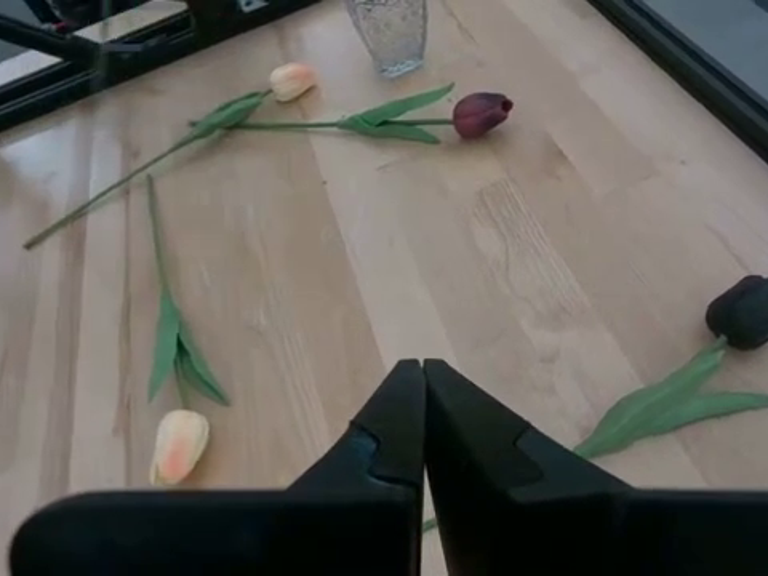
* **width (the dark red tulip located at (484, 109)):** 4.4 centimetres
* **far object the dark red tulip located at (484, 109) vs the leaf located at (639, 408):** the dark red tulip
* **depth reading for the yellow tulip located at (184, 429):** 32.7 centimetres
